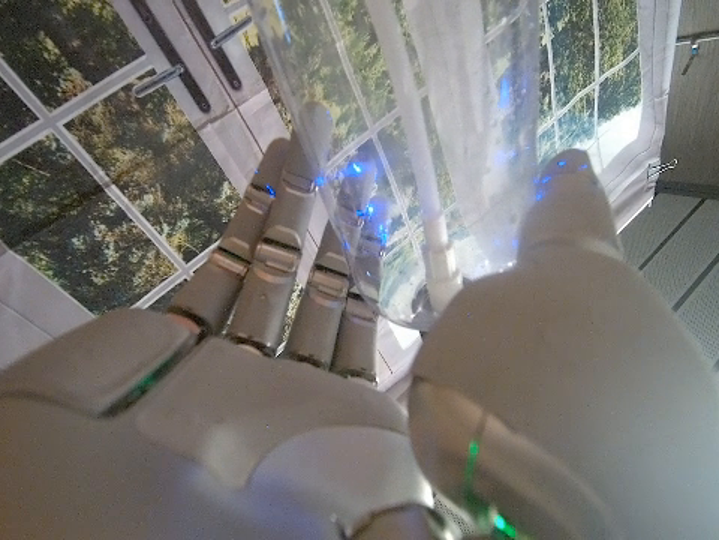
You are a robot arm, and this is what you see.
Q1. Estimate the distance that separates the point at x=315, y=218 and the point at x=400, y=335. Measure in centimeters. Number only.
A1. 31.5

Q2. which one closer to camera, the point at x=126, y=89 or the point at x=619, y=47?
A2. point at x=126, y=89

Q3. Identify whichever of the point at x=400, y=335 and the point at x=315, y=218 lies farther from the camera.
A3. point at x=400, y=335

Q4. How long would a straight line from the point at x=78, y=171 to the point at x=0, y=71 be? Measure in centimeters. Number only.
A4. 9.6

